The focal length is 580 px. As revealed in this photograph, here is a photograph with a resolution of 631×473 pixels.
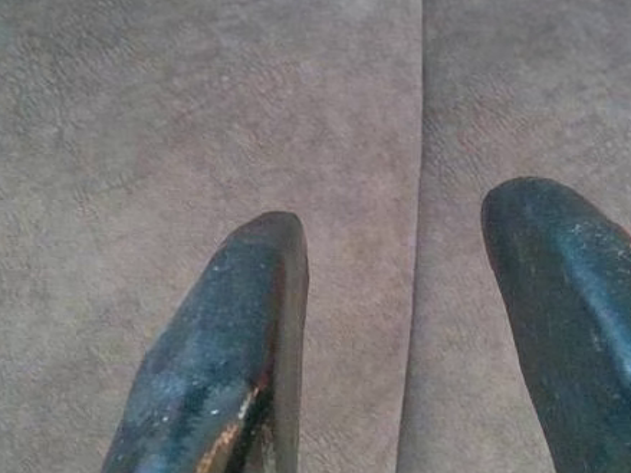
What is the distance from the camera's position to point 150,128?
0.292 m

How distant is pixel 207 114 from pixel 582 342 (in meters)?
0.266

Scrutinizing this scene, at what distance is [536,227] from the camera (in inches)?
3.02

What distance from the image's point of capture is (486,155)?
1.111ft

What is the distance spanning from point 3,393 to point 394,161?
0.743 ft

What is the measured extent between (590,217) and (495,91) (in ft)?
1.011

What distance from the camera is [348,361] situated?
0.291m

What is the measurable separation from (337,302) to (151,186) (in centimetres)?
10.9

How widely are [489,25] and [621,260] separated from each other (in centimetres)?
35.7

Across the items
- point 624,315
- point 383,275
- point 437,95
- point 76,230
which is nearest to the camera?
point 624,315

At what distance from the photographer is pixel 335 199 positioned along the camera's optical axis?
1.016 feet

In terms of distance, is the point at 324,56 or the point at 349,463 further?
the point at 324,56

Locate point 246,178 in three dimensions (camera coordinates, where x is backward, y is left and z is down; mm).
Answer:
(-296, 35, -30)

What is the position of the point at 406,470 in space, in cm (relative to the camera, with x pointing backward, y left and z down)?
(-29.3, -4.7, 12.1)

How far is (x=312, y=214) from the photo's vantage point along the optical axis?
0.991 ft

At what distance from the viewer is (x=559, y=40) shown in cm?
37.9

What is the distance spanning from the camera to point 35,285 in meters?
0.258

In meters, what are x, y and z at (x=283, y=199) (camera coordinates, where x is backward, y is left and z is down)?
(-0.299, 0.016, -0.020)

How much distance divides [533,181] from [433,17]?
0.327 metres

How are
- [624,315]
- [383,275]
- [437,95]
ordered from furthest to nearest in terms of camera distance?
[437,95] > [383,275] > [624,315]

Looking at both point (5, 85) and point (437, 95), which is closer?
point (5, 85)

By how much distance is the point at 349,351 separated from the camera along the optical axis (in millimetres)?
292

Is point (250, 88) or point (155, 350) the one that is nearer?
point (155, 350)
